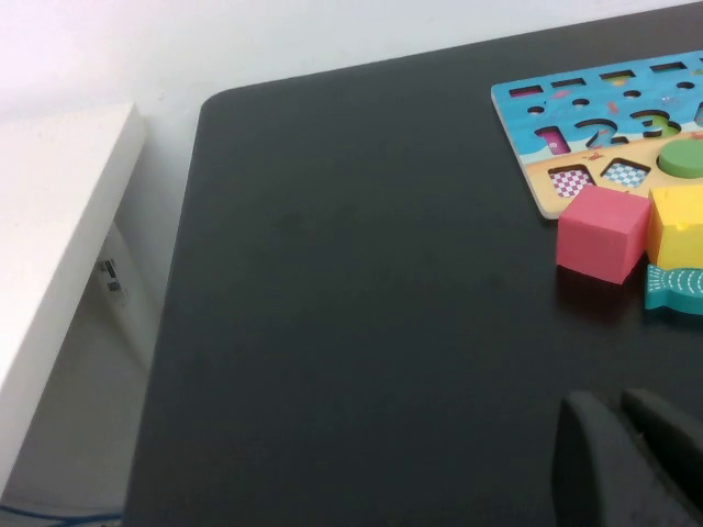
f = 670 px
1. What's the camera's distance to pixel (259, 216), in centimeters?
Roughly 47.8 centimeters.
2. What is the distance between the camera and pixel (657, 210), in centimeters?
Estimated at 36.5 centimeters.
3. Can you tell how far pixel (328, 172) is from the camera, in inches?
Its depth is about 20.2 inches.
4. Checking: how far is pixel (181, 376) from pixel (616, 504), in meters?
My estimate is 0.316 meters.
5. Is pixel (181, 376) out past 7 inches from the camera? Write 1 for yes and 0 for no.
1
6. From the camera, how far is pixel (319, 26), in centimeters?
Roughly 64.1 centimeters from the viewpoint.
